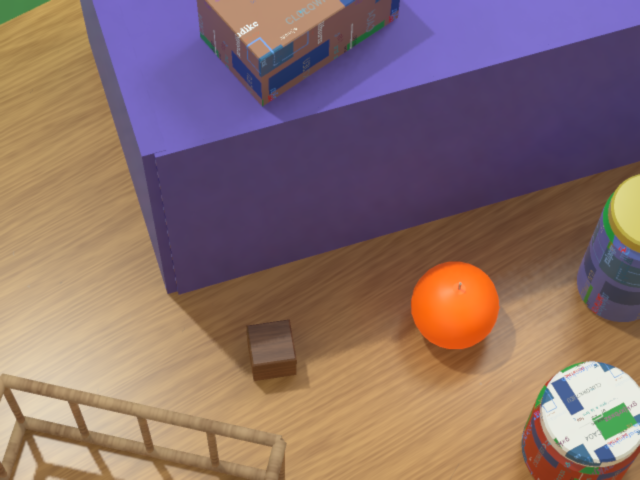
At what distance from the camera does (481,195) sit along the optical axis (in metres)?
1.274

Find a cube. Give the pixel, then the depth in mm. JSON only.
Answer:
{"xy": [271, 350], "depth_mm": 1193}

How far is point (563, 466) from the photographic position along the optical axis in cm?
111.6

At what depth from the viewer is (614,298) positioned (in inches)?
47.47

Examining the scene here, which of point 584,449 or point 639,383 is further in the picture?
point 639,383

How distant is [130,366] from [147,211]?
135mm

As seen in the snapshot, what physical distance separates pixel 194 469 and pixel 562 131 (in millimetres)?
409

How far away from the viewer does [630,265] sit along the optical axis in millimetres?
1149

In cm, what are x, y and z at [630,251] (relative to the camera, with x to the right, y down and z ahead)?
(24.0, 0.9, 113.7)

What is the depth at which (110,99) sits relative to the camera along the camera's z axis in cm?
126.7

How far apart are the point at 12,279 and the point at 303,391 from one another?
269mm

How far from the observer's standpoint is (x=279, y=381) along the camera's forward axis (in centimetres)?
122.0

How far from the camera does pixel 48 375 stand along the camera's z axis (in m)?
1.218

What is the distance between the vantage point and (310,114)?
3.468 ft

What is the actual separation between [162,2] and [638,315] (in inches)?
18.67

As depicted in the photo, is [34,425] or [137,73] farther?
[34,425]

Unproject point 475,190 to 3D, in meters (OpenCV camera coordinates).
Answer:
(0.133, -0.042, 1.261)

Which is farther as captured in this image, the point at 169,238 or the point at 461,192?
the point at 461,192
